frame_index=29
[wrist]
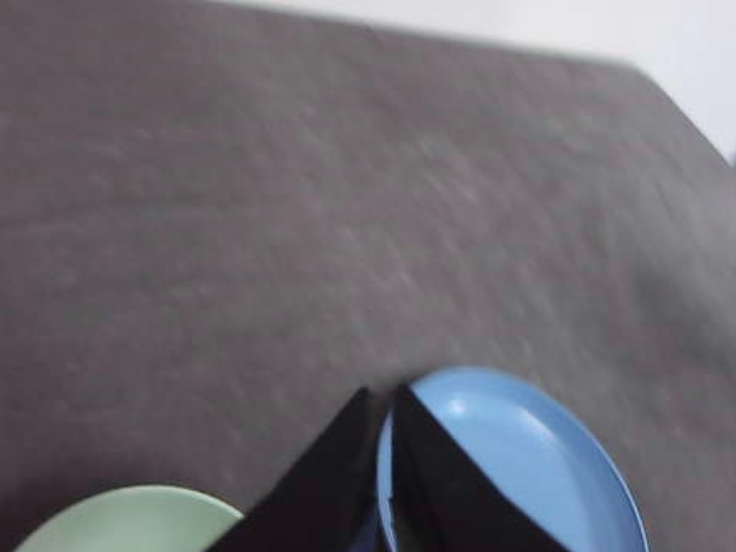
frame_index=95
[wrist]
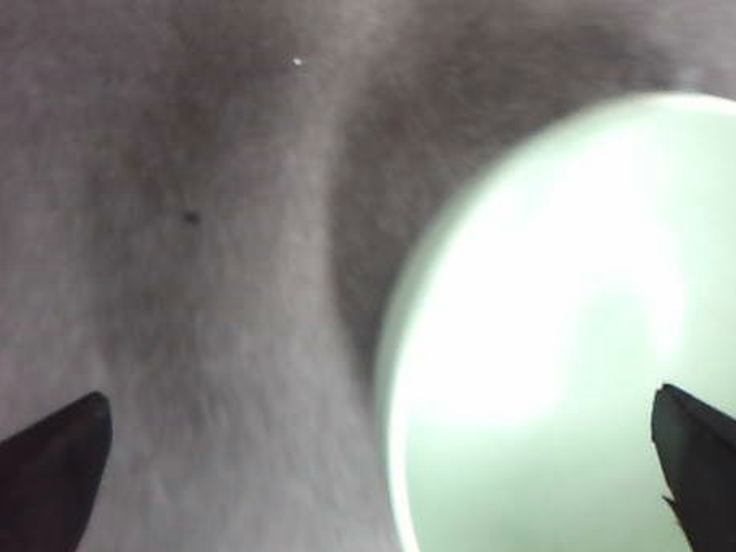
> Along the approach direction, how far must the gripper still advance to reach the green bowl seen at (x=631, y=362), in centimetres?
Around 9.0 centimetres
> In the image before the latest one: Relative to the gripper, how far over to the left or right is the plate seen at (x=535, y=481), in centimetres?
Right 10.3 centimetres
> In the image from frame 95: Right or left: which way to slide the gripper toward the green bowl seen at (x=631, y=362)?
Right
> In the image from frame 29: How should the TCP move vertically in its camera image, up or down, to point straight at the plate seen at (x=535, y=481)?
Down
